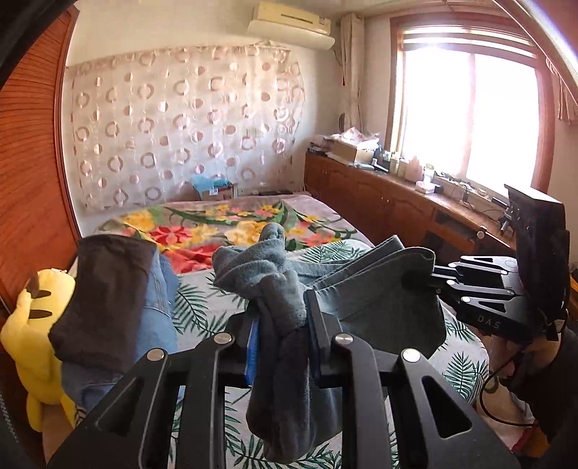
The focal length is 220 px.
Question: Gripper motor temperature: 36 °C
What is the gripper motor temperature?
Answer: The gripper motor temperature is 36 °C.

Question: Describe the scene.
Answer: Black robot arms are holding a grey piece of fabric above a bed with a leaf-patterned sheet. Folded clothes and a yellow plush toy are on the left, and a bright floral cover lies further back. A wooden counter with various items runs beneath a bright window on the right.

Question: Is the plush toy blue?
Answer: No, the plush toy is yellow.

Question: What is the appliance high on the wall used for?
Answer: It is an air conditioner, used for cooling the room.

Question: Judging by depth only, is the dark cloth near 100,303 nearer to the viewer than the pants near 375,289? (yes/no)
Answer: no

